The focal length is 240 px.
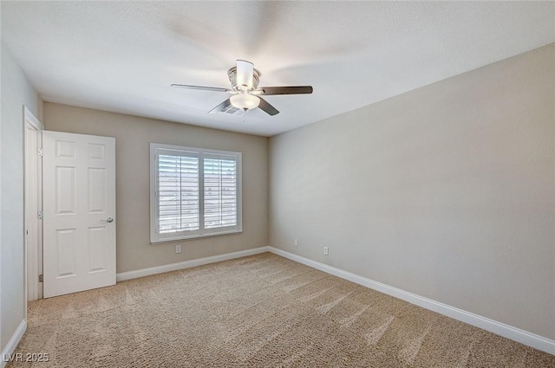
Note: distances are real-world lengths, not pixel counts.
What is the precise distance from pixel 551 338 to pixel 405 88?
106 inches

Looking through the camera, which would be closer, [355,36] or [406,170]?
[355,36]

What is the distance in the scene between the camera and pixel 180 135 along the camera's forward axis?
4301 mm

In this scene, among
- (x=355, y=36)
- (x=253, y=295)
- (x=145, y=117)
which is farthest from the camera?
(x=145, y=117)

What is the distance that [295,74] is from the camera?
2.52 metres

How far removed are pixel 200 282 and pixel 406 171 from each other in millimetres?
3242

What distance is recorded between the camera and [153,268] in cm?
398

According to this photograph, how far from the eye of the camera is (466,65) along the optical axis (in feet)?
7.79

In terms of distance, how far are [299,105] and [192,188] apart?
2.37m

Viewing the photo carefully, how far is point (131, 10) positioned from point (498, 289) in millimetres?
3838

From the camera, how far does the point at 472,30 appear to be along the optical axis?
1.86 meters

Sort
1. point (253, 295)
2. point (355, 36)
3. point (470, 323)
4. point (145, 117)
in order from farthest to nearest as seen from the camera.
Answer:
point (145, 117)
point (253, 295)
point (470, 323)
point (355, 36)

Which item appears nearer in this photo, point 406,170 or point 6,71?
point 6,71

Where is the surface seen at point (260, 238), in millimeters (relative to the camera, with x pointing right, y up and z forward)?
(-366, -1183, 5266)

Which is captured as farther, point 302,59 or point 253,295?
point 253,295

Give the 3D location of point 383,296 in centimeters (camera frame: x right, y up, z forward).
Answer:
(137, -146, 314)

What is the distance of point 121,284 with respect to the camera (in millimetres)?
3561

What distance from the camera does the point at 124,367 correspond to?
1900 millimetres

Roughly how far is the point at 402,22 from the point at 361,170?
6.76 feet

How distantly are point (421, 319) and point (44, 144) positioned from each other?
4.92 m

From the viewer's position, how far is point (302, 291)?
10.9 feet

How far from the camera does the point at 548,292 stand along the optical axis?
2.05m

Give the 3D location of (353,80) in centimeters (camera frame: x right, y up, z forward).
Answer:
(84, 114, 270)
